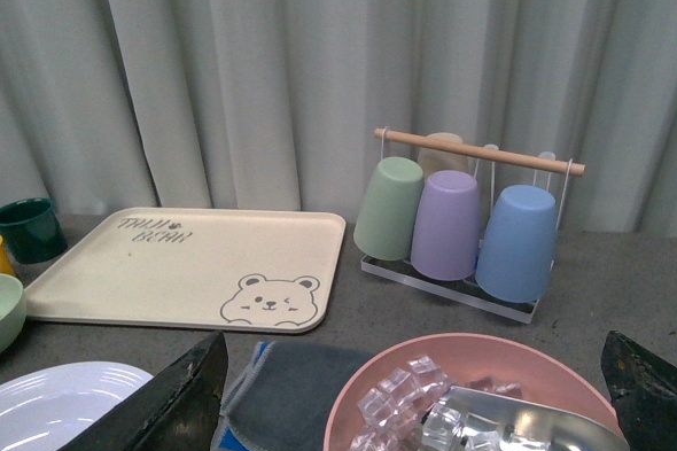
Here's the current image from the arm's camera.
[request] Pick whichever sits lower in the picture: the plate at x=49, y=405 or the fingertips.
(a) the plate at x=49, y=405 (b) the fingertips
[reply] (a)
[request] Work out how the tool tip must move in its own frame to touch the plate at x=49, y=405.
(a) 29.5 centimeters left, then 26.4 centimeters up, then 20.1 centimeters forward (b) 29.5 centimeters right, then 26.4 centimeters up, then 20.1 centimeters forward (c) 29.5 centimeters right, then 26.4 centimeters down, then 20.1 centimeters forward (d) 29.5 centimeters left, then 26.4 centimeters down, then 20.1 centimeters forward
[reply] (d)
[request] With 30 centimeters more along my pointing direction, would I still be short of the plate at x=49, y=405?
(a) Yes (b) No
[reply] (b)
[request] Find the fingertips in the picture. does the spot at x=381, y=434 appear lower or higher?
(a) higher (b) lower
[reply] (b)
